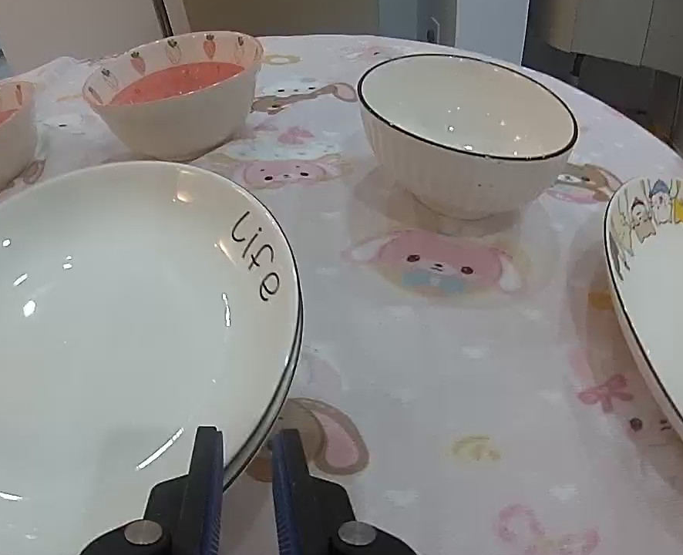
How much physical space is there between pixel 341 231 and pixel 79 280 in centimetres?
13.6

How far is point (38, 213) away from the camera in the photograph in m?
0.213

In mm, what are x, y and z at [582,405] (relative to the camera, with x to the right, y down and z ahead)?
(107, 51, 181)

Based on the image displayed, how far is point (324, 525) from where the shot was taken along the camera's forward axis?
0.080 metres

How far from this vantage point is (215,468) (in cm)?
9.6

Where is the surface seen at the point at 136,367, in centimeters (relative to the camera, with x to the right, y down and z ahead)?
(-8.5, 3.7, 18.3)

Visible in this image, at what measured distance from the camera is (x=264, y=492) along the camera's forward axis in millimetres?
156

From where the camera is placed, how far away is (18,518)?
0.126 m

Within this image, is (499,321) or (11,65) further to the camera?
(11,65)

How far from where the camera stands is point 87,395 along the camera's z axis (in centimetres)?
17.4

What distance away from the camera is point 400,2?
160.5 cm

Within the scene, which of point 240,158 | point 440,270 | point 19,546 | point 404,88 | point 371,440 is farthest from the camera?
point 240,158

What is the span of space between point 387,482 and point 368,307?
0.080 m

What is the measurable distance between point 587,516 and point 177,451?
0.161 metres

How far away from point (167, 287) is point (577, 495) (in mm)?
197

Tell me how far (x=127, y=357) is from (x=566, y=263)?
224 millimetres

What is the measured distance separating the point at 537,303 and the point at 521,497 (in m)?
0.095

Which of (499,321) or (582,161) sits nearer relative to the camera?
(499,321)

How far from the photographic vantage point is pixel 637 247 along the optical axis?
230 millimetres

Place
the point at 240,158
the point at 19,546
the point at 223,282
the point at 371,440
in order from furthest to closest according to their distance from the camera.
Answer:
1. the point at 240,158
2. the point at 223,282
3. the point at 371,440
4. the point at 19,546

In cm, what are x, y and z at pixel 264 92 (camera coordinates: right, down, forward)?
(-5.6, -15.1, 36.0)

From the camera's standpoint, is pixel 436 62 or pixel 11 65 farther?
pixel 11 65

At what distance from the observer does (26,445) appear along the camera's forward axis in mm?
153
